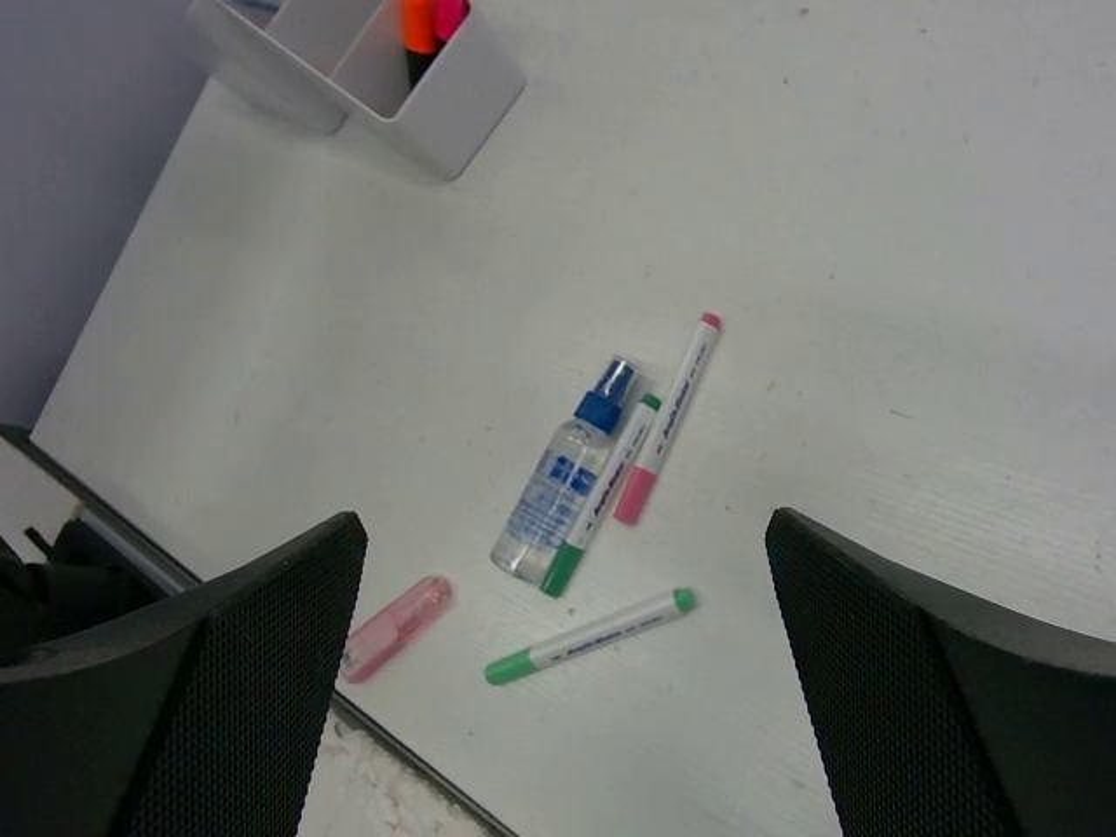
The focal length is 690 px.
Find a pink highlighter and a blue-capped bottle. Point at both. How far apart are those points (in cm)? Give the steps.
Pink highlighter: pixel (381, 637), depth: about 40.3 cm
Blue-capped bottle: pixel (564, 478), depth: about 37.0 cm
Gap in the image plane: about 14.5 cm
Depth gap = 40.3 - 37.0 = 3.3 cm
Distance = sqrt(gap in the image plane^2 + depth gap^2) = sqrt(14.5^2 + 3.3^2) = 14.9 cm
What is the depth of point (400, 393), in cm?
46.1
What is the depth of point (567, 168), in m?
0.449
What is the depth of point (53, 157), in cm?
63.1
